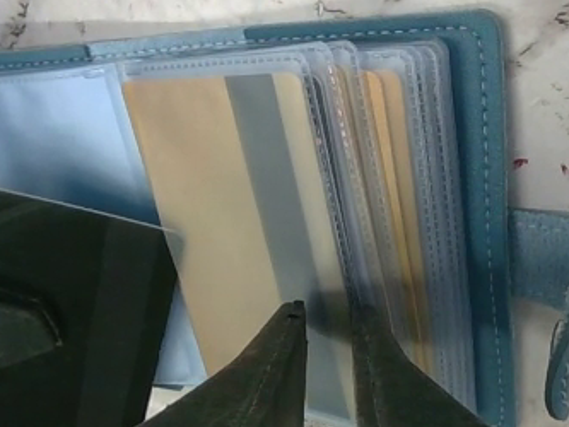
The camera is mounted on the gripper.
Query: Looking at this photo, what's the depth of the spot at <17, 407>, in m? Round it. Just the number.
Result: 0.19
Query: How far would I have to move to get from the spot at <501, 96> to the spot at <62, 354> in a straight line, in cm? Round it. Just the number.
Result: 13
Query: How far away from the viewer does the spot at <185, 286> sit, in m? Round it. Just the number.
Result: 0.18
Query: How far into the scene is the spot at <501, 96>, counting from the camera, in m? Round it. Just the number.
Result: 0.13
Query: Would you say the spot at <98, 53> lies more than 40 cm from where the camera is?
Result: no
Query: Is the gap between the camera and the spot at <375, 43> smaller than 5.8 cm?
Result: no
